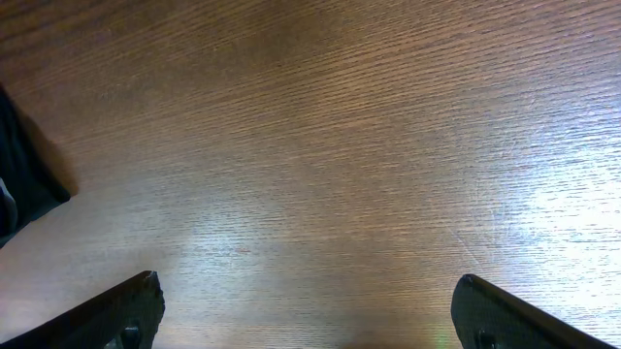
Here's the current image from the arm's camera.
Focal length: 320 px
Camera distance of pixel (399, 18) in cm? No need to be exact.
16
Pixel (81, 142) or pixel (460, 209): which one is nearer the camera?
pixel (460, 209)
How far off is pixel (212, 138) from whoever took this picture in cm? No need to be exact.
22
Compute the depth of pixel (366, 228) in camera coordinates. Use cm. No need to be exact.
21
